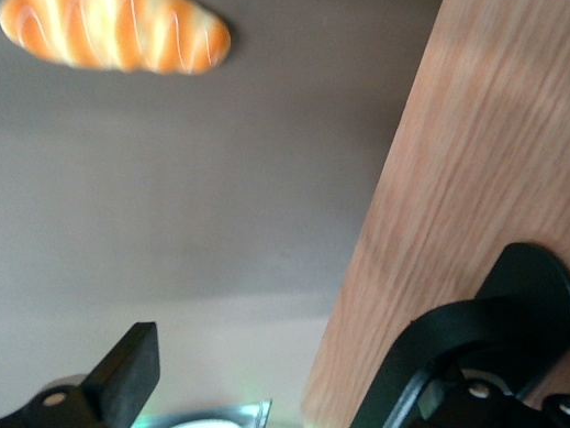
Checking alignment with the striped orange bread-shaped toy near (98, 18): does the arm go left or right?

From what I can see, left.

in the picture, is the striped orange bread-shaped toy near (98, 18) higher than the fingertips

Yes.

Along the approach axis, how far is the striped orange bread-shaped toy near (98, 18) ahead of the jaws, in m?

Estimated 0.115 m.

